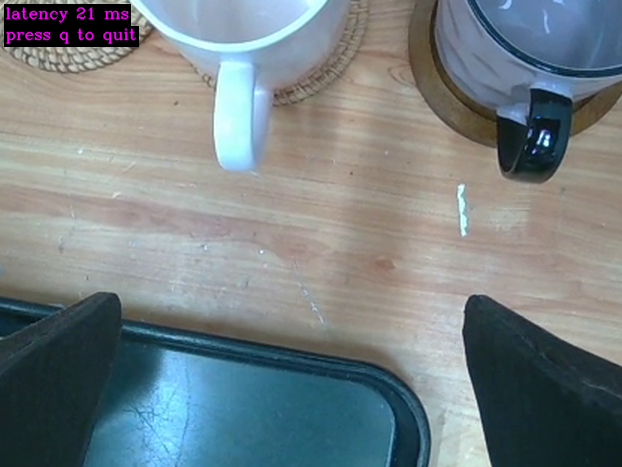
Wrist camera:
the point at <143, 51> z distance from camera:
30.5 cm
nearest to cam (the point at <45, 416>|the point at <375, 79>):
the point at <45, 416>
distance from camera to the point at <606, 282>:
28.7 cm
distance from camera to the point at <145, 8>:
20.5 cm
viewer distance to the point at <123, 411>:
30.6 cm
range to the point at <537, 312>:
29.0 cm
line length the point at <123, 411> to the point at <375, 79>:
21.7 cm
